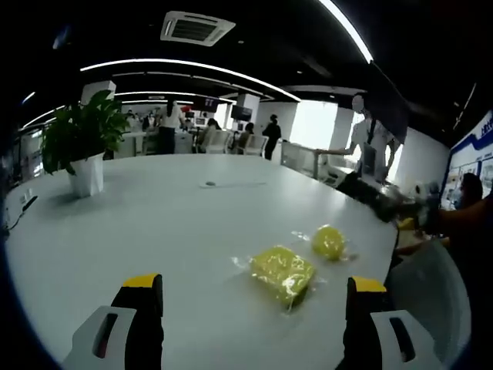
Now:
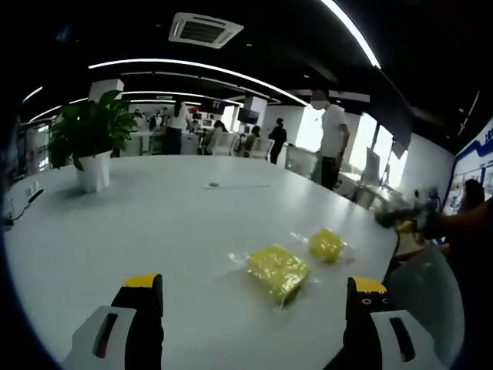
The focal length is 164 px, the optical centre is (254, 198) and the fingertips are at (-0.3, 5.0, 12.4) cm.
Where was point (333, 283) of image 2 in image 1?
[338, 281]
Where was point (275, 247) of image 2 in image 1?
[278, 248]
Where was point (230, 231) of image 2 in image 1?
[230, 232]
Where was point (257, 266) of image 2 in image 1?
[262, 269]
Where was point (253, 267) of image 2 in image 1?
[258, 271]
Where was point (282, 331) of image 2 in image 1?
[289, 334]
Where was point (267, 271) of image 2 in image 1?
[271, 273]
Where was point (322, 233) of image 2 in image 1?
[324, 231]
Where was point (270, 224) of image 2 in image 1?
[271, 223]
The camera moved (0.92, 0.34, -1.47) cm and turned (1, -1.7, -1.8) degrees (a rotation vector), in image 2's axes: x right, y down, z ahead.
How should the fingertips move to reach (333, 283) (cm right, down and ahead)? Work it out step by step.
In image 1: (338, 281)
Lens distortion: too large to triangulate
Depth ≈ 25.1 cm
Right of the camera ≈ 14.8 cm
Down from the camera ≈ 15.9 cm
Offset = (right, down, depth) - fingertips = (14.8, 15.9, 25.1) - (-0.3, 5.0, 12.4) = (15.1, 10.9, 12.7) cm
Between the fingers? no
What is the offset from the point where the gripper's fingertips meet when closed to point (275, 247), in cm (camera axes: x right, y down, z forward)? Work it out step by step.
In image 1: (278, 248)
Lens distortion: small
Without the rotation = (278, 248) rotated by (-1, 1.7, 1.8) degrees = (281, 252)
Shift in x = 281 - 275 = 6 px, too small to triangulate
Depth ≈ 26.9 cm
Right of the camera ≈ 3.6 cm
Down from the camera ≈ 8.4 cm
Offset = (right, down, depth) - fingertips = (3.6, 8.4, 26.9) - (-0.3, 5.0, 12.4) = (3.9, 3.4, 14.5) cm
Between the fingers? no
